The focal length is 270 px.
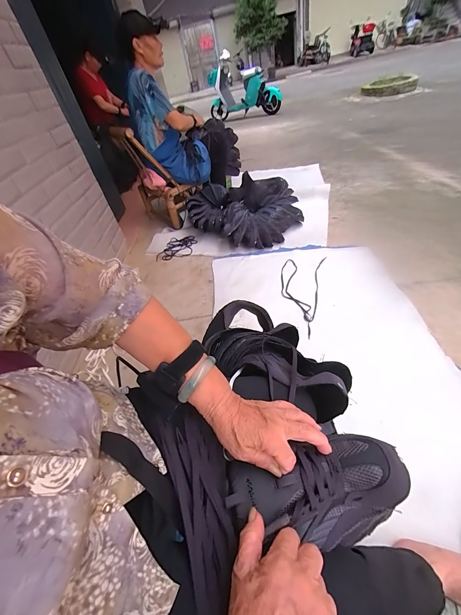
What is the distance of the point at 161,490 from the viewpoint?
31.9 cm

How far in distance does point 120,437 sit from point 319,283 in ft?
3.44

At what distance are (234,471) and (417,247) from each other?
1.37 metres

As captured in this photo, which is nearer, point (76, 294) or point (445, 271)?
point (76, 294)

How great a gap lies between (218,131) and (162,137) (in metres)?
0.34

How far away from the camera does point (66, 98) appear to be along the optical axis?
5.435ft

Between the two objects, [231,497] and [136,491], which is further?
[231,497]

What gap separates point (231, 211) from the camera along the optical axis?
4.688ft

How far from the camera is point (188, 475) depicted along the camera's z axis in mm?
339

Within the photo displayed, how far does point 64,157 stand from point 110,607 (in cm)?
143.0

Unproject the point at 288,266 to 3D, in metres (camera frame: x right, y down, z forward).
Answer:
(0.274, -0.193, 1.282)

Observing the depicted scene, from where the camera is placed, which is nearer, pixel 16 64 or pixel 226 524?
pixel 226 524

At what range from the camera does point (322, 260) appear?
127.2cm

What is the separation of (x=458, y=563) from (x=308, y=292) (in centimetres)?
83.7

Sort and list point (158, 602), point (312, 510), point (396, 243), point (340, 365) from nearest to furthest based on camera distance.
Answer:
1. point (158, 602)
2. point (312, 510)
3. point (340, 365)
4. point (396, 243)

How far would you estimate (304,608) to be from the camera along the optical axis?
0.21 metres

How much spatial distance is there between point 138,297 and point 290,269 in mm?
1043

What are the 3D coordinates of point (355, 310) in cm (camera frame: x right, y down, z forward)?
(47.5, 1.3, 102.7)

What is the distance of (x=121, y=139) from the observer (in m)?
1.47

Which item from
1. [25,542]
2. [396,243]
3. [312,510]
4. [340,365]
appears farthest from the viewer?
[396,243]

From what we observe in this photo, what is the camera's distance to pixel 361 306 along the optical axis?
1.04 metres

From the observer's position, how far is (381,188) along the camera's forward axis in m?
1.83

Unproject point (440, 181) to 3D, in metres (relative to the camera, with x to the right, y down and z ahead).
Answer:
(1.370, -0.821, 1.764)
